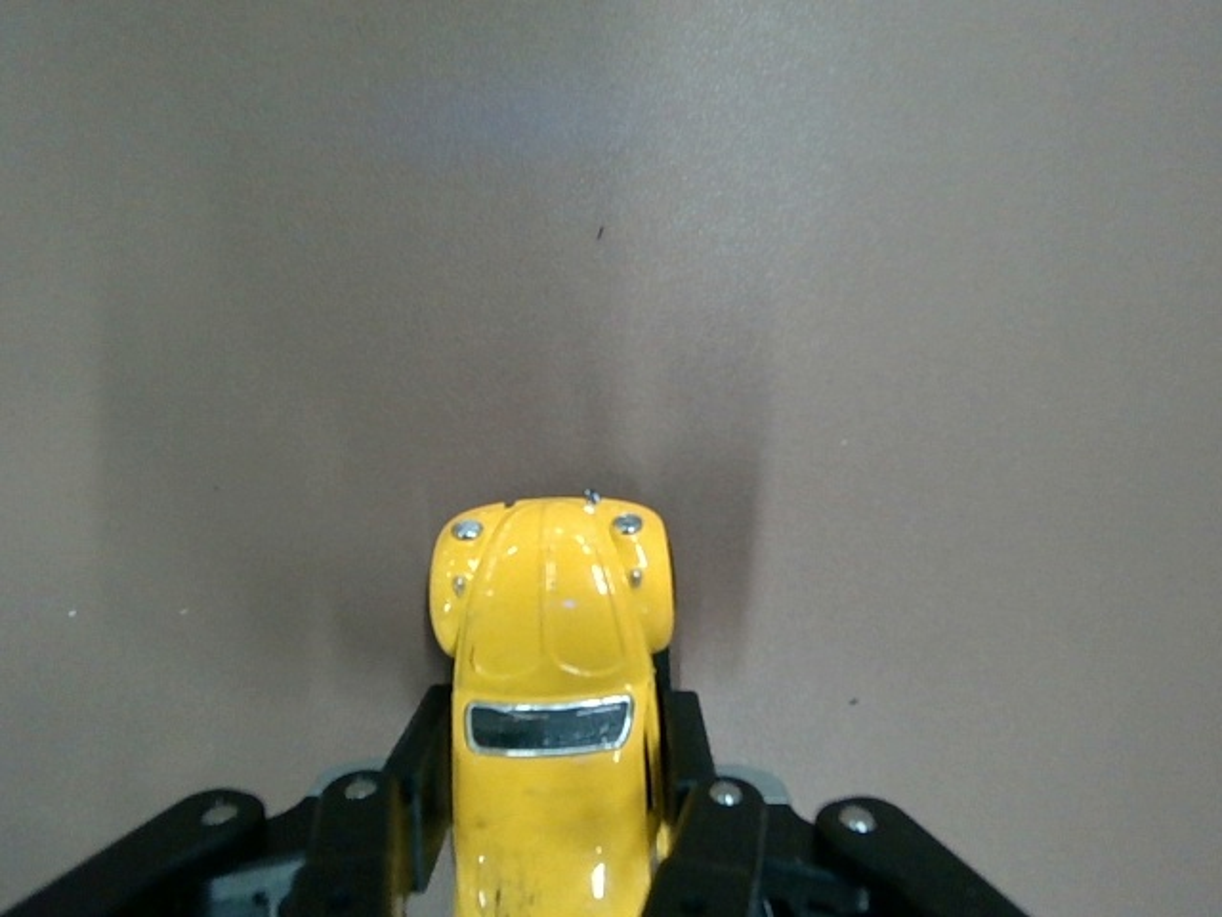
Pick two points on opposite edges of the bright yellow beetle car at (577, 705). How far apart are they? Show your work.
Physical span ≈ 3.5 cm
Edges: (453, 705), (655, 705)
Span in the image = 655 − 453 = 202 px
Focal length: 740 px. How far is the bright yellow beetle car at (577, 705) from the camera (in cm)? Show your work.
Distance from the camera = focal length × physical span / span in the image = 740 × 3.5 / 202 = 12.8 cm
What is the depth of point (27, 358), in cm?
14.8
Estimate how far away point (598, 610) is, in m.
0.128
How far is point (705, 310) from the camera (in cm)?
15.8
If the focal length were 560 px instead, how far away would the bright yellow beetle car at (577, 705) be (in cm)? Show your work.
Distance from the camera = focal length × physical span / span in the image = 560 × 3.5 / 202 = 9.7 cm
